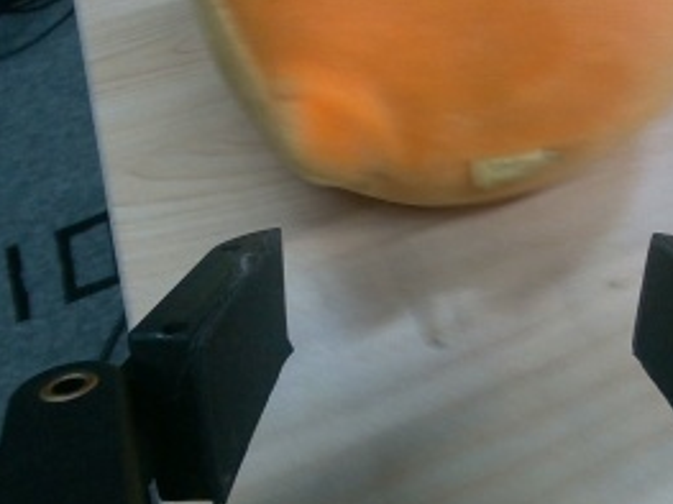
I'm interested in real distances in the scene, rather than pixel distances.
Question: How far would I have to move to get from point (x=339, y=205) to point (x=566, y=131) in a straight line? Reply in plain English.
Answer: It's about 7.7 cm.

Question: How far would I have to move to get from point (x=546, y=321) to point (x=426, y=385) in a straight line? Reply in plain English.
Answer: It's about 3.9 cm.

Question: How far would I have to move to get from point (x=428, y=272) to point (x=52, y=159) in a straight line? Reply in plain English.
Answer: It's about 108.6 cm.

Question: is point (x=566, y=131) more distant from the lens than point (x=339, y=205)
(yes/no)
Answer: No

